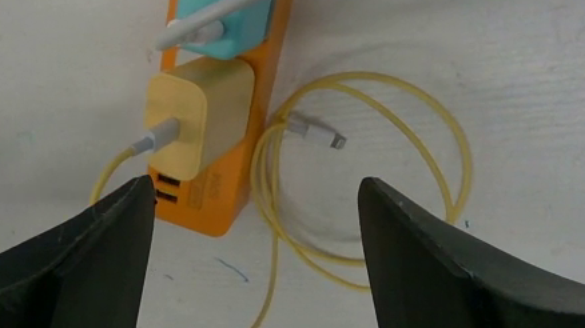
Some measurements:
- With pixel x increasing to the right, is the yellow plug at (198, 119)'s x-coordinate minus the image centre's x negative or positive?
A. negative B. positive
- A.
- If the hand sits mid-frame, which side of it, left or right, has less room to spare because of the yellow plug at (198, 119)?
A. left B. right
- A.
